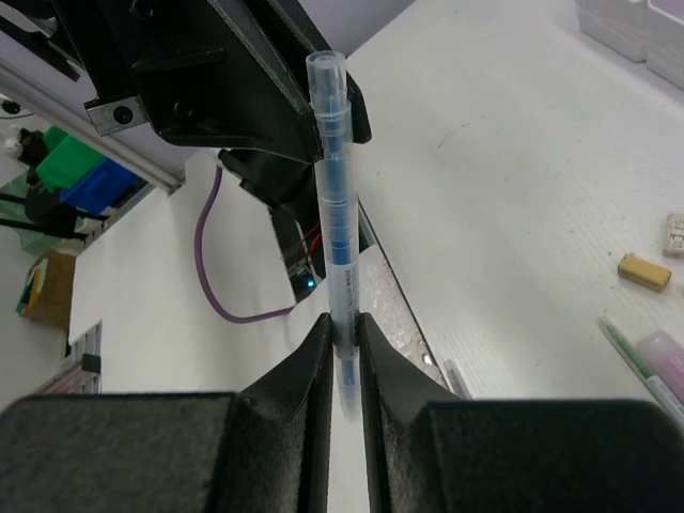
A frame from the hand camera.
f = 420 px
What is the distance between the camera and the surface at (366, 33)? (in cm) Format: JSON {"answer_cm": 67.4}
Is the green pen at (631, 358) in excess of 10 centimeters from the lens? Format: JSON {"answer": true}
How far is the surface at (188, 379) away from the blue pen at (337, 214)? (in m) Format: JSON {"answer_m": 0.522}
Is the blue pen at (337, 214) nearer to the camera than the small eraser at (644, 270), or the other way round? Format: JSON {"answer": "blue pen"}
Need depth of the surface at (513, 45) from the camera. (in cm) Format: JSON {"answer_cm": 48.2}
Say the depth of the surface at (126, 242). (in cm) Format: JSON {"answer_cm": 77.9}
